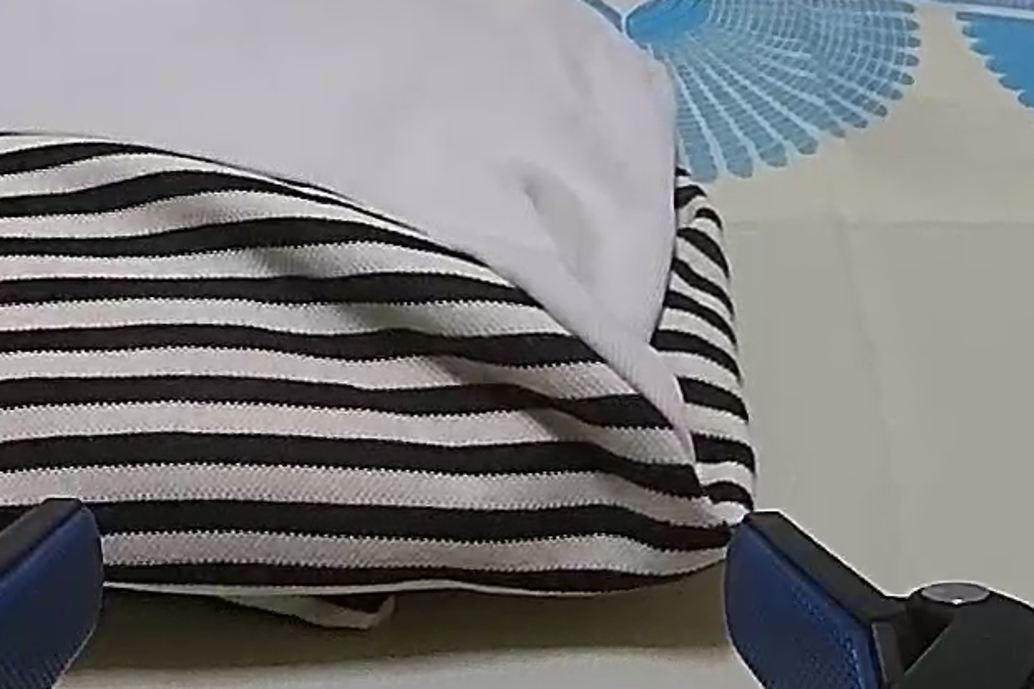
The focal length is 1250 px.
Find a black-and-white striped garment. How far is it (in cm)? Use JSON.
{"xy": [282, 397], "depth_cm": 28.6}
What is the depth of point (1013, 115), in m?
0.481
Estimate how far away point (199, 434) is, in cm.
27.8
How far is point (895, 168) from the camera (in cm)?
45.5
